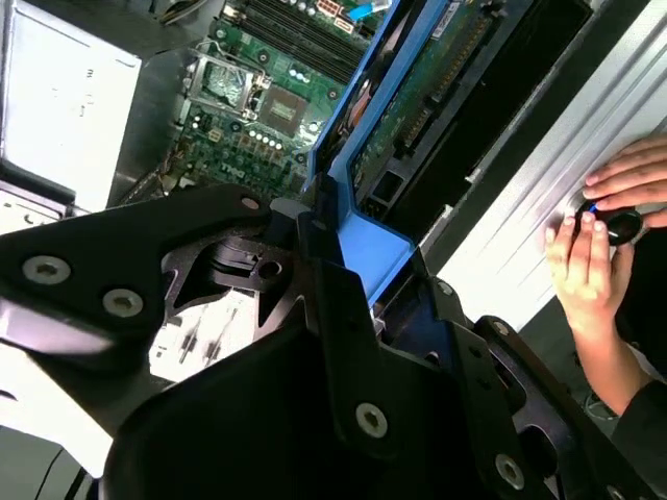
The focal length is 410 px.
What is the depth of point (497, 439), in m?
0.07
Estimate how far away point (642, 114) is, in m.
0.44
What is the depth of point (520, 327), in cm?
59.3
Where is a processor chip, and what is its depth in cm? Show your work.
Location: (283, 108)
Edges: (263, 103), (301, 119)
Span in the image = √((301 - 263)² + (119 - 103)²) = 41 px
Actual span ≈ 4.0 cm
Depth = focal length · actual span / span in the image = 410 · 4.0 / 41 = 40.0 cm
